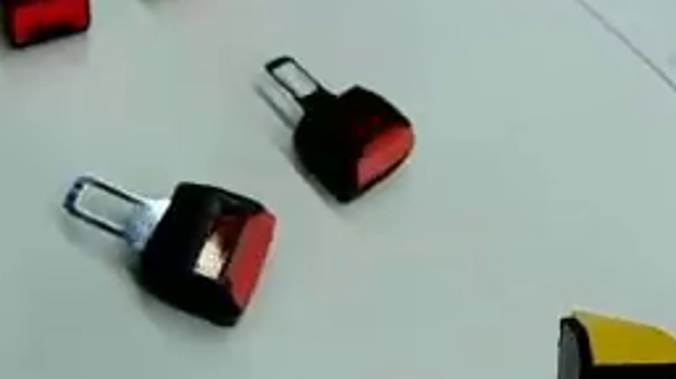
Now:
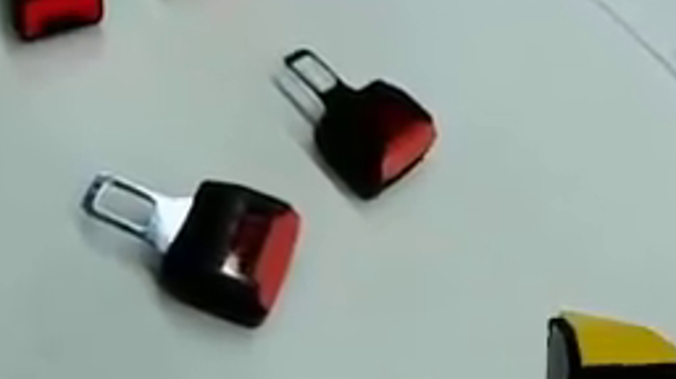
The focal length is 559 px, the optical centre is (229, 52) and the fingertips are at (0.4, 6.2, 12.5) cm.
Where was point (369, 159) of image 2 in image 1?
[346, 162]
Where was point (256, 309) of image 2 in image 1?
[231, 308]
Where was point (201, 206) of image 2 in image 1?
[178, 207]
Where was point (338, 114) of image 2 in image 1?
[315, 118]
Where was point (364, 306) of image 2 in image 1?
[344, 308]
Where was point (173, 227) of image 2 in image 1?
[150, 228]
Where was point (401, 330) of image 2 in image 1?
[382, 331]
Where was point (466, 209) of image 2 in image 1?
[449, 212]
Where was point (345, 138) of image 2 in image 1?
[323, 142]
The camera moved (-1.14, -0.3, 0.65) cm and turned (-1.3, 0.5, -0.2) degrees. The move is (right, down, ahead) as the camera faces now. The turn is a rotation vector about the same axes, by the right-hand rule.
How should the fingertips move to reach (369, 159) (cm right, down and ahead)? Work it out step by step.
Same point in image 1: (346, 162)
Lens distortion: small
Without the rotation = (346, 162) rotated by (1.3, -0.5, 0.2) degrees = (340, 149)
Shift in x = 340 − 369 = -29 px
Pixels from centre = 340 − 229 = 111 px
Depth = (focal length × move right − pixels from centre × move ahead) / shift = (559 × (-1.14) − 111 × 0.65) / (-29) = (-637.26 − 72.15) / (-29) = -709.41 / (-29) = 24.5 cm
Right of the camera ≈ 6.3 cm
Down from the camera ≈ 4.9 cm
From the fingertips = (right, down, depth) − fingertips = (6.3, 4.9, 24.5) − (0.4, 6.2, 12.5) = (5.9, -1.3, 12.0) cm
Between the fingers? no
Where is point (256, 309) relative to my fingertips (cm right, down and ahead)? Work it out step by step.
Same point in image 1: (231, 308)
Lens distortion: large, but it mostly cancels out here
Without the rotation = (231, 308) rotated by (1.3, -0.5, 0.2) degrees = (225, 293)
Shift in x = 225 − 256 = -31 px
Pixels from centre = 225 − 229 = -4 px
Depth = (focal length × move right − pixels from centre × move ahead) / shift = (559 × (-1.14) − (-4) × 0.65) / (-31) = (-637.26 − (-2.6)) / (-31) = -634.66 / (-31) = 20.5 cm
Right of the camera ≈ 1.1 cm
Down from the camera ≈ 10.2 cm
From the fingertips = (right, down, depth) − fingertips = (1.1, 10.2, 20.5) − (0.4, 6.2, 12.5) = (0.7, 4.0, 8.0) cm
Between the fingers? no
